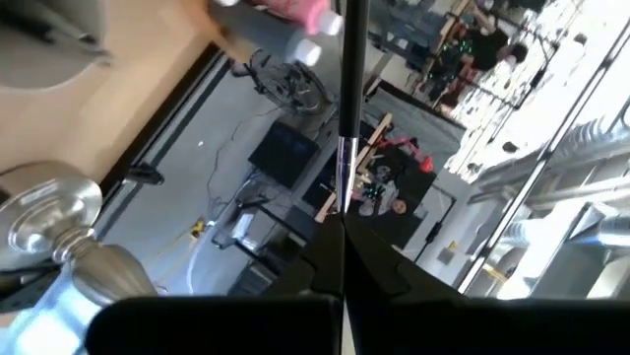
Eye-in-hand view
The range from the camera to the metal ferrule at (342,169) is 101mm.
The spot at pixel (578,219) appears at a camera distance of 2517mm.
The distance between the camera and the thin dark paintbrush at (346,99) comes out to 94mm.
